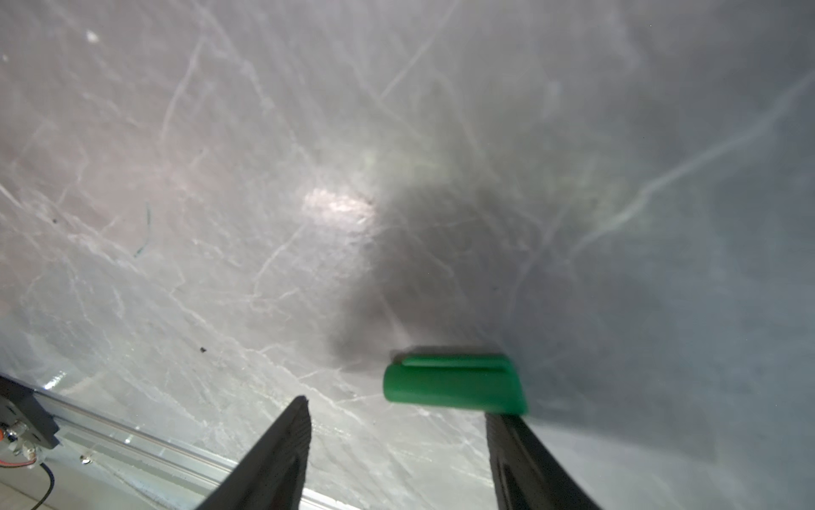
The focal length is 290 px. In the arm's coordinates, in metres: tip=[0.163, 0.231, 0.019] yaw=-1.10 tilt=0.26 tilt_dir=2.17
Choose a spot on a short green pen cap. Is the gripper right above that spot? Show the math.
Short green pen cap: at (454, 383)
Going straight down, the gripper lands at: (401, 407)
Offset right in the image ≈ 0.016 m
Offset up in the image ≈ 0.014 m
Image right, in the arm's axes = (cos(yaw), sin(yaw)) = (cos(-1.10), sin(-1.10)) = (0.454, -0.891)
Image up, in the arm's axes = (-sin(yaw), cos(yaw)) = (0.891, 0.454)
Move = offset right × image right + offset up × image up = 0.016 × (0.454, -0.891) + 0.014 × (0.891, 0.454) = (0.020, -0.008) m
Goal = tip + move = (0.163, 0.231) + (0.020, -0.008) = (0.183, 0.223) m
Length of the move = √(0.020² + (-0.008)²) = 0.022 m
Lined up (within 0.02 m)? 0.022 ≥ 0.02, so no
